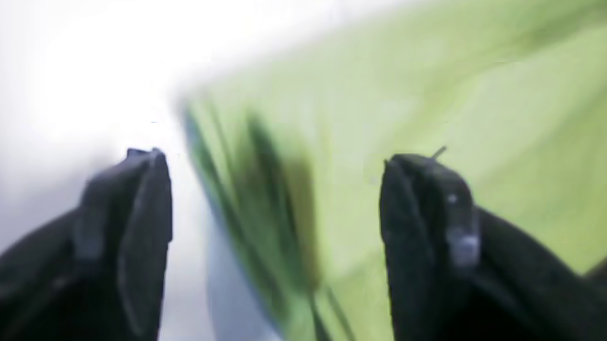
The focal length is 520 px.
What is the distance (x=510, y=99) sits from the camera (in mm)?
211

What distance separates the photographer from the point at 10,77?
0.15 m

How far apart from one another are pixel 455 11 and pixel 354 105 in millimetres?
56

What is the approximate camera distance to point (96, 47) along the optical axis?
0.16 metres

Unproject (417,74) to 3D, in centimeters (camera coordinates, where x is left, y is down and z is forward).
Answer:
(-4.2, -3.4, 19.7)

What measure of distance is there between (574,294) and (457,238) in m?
0.02

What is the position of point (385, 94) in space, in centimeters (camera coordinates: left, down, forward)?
(-2.9, -2.7, 19.2)

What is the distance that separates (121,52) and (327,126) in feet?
0.23

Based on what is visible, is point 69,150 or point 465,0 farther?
point 465,0

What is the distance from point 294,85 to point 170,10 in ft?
0.15

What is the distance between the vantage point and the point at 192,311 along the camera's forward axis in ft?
0.55

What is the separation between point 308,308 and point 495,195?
0.09 m

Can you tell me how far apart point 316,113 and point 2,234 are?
0.11 metres

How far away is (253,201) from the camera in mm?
175

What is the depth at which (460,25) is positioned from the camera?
205 mm

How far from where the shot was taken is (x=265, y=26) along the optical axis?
177 mm

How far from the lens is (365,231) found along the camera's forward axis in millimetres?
192

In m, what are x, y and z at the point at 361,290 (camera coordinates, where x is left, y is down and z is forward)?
(-0.022, 0.045, 0.191)

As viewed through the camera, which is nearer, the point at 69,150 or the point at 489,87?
the point at 69,150

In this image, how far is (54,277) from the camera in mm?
71
